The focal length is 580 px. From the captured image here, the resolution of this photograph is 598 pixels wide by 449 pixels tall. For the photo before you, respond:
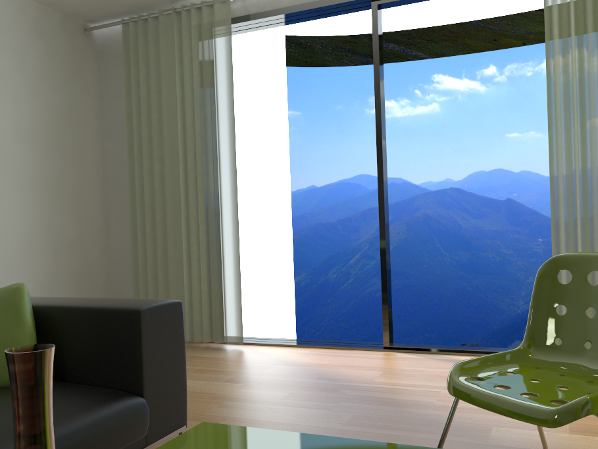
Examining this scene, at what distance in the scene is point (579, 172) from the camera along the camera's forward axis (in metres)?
3.37

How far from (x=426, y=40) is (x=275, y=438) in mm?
9553

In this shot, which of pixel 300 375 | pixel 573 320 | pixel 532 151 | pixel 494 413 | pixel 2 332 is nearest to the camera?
pixel 573 320

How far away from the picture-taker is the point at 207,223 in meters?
4.46

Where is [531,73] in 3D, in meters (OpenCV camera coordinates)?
(3.73, -2.43, 9.36)

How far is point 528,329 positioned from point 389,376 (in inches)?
61.0

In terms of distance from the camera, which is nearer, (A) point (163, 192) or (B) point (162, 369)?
(B) point (162, 369)

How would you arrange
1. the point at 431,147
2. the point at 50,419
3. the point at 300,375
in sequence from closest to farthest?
the point at 50,419
the point at 300,375
the point at 431,147

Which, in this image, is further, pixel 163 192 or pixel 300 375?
pixel 163 192

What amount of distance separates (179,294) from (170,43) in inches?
76.5

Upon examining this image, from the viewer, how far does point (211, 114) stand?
4.41 meters

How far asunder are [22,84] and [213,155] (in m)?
1.45

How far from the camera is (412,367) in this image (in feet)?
11.5

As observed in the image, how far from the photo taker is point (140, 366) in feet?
6.37

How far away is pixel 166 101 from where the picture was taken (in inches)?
179

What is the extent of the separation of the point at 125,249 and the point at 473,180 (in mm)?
6586

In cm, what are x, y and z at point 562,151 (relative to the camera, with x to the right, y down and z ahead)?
(155, -43, 341)

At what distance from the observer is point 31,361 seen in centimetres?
61

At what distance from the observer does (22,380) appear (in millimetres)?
611

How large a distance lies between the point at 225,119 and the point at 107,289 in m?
1.83

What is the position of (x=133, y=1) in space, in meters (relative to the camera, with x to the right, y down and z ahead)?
(-1.25, -1.69, 4.48)

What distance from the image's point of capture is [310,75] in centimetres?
1023

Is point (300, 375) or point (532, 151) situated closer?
point (300, 375)
